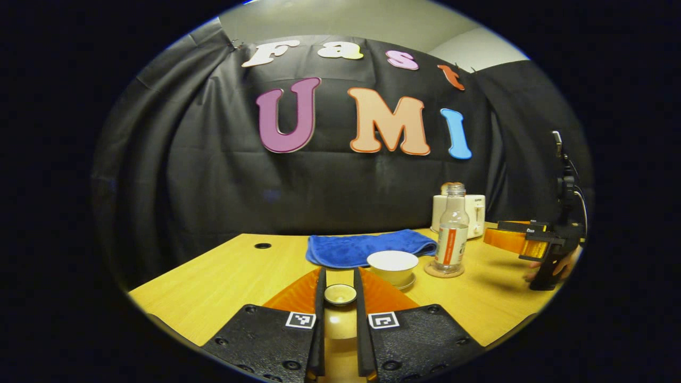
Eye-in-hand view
Prompt: Check: the point at (396, 225) nearer than 500 millimetres to camera? True or false?
Response: false

Prompt: Could you estimate how far the point at (218, 190) is from the camera? Roughly is fine. Don't use digits.
Response: five hundred thirty-five millimetres

Prompt: How far back from the lens is the point at (425, 292)? Roughly is fine. Don't use digits.
Response: two hundred seven millimetres

